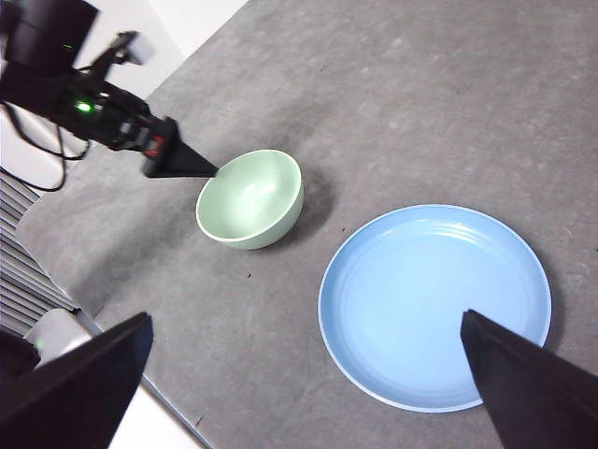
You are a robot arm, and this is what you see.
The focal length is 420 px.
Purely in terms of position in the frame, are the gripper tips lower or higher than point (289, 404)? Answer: higher
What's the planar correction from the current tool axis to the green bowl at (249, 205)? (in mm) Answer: 73 left, 104 down
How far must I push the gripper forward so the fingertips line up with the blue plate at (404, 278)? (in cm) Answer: 26.3
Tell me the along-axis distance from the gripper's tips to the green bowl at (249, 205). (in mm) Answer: 413
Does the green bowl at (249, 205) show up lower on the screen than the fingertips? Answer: no
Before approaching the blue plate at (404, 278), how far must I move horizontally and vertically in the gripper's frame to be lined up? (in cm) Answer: 9.6 right, 12.9 down
